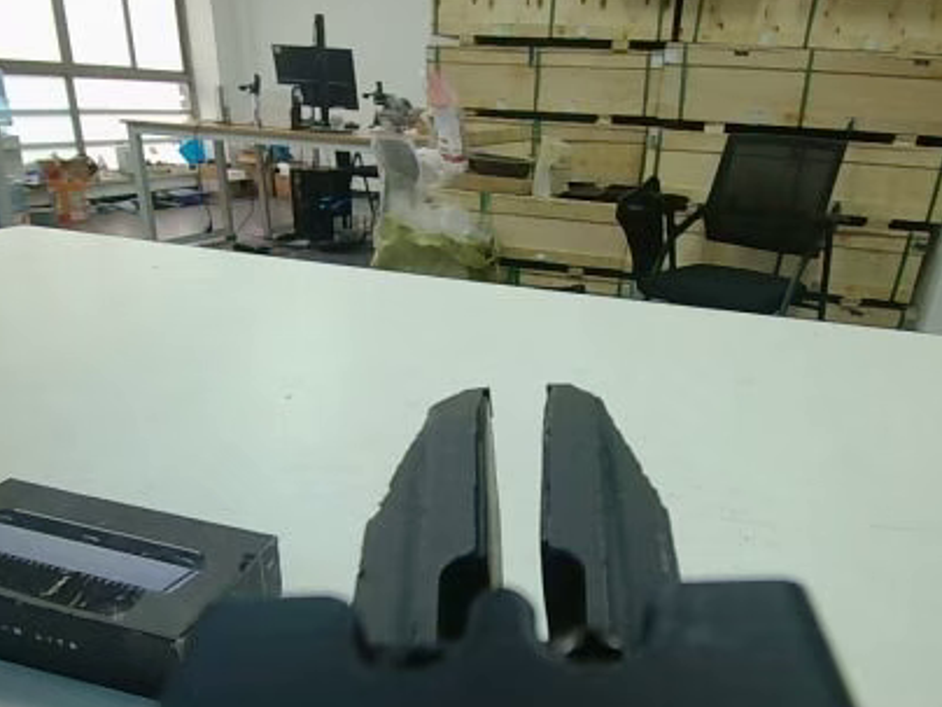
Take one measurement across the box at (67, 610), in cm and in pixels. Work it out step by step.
Actual size ≈ 6.1 cm
Endpoints: (54, 672), (92, 497)
Apparent size = √((92 − 54)² + (672 − 497)²) = 179 px
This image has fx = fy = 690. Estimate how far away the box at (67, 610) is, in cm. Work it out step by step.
Depth = focal length × actual size ÷ apparent size = 690 × 6.1 ÷ 179 = 23.5 cm
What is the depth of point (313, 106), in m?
3.803
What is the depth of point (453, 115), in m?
3.097
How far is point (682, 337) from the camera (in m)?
0.599
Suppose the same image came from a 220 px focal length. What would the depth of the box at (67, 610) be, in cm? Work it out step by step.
Depth = focal length × actual size ÷ apparent size = 220 × 6.1 ÷ 179 = 7.5 cm
